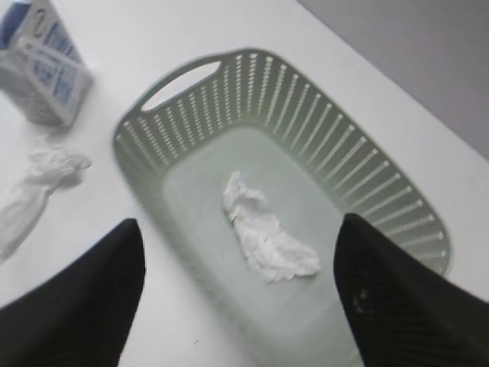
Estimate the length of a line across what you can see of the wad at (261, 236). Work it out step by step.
Real size: about 8.8 cm
Endpoints: (223, 194), (298, 276)
Apparent size = sqrt((298 - 223)^2 + (276 - 194)^2) = 111 px
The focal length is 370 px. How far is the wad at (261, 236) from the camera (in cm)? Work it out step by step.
Depth = focal length * real size / apparent size = 370 * 8.8 / 111 = 29.3 cm
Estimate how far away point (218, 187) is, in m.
0.318
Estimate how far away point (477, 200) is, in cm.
33.2
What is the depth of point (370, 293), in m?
0.095
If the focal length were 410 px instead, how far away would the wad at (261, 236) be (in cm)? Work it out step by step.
Depth = focal length * real size / apparent size = 410 * 8.8 / 111 = 32.5 cm
